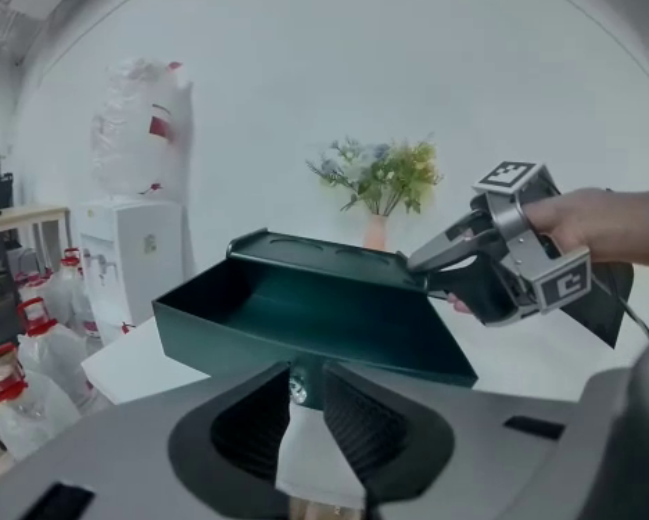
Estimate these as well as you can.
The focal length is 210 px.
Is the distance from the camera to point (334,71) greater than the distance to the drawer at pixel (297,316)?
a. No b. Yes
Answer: b. Yes
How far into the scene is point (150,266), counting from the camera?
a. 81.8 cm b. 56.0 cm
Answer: b. 56.0 cm
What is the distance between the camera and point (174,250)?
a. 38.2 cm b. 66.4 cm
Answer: b. 66.4 cm
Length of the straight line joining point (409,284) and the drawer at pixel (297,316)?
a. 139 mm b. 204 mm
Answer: a. 139 mm
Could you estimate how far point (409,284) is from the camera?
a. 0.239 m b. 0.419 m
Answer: a. 0.239 m
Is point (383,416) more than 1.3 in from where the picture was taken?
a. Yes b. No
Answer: a. Yes
